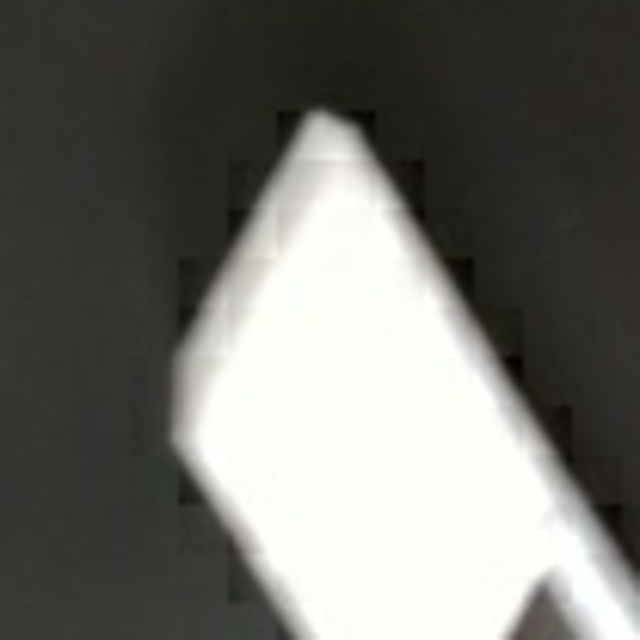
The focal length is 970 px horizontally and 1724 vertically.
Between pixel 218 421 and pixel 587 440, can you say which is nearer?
pixel 218 421

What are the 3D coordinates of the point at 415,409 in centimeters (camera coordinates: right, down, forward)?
(1.2, 0.6, 12.2)

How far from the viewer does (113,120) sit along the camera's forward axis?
0.473 ft

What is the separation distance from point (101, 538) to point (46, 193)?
3.1cm

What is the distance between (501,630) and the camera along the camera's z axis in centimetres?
12.6

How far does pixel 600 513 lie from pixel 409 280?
0.181 feet

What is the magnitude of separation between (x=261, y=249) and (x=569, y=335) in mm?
56

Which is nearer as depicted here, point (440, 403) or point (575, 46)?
point (440, 403)

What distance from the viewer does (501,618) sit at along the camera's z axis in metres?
0.13

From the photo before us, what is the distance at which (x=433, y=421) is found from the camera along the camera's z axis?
0.12 meters

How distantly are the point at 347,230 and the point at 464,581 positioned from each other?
0.03 m

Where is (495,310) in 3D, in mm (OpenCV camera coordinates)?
(27, -1, 154)

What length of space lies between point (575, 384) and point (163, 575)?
0.220 feet

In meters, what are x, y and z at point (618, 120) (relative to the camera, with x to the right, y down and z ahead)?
(0.045, -0.017, 0.154)

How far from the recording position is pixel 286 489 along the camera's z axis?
121mm

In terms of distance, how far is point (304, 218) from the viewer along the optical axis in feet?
0.39

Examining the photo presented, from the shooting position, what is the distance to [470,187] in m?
0.15

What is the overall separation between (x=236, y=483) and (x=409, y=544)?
0.02m

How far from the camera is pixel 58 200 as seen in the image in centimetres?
14.4

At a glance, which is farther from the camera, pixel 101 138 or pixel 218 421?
pixel 101 138

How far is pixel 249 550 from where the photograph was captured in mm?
152
